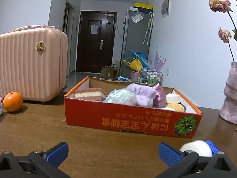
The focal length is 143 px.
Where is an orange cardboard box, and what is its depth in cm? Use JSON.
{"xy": [134, 121], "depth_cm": 31.0}
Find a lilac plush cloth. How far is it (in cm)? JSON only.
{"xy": [140, 93], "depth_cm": 34.0}
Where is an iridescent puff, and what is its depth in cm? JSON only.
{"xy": [121, 98], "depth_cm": 30.6}
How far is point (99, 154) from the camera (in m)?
0.25
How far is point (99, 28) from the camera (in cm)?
406.2
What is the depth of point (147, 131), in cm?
32.0
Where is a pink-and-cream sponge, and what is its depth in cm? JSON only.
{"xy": [89, 94], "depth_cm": 34.5}
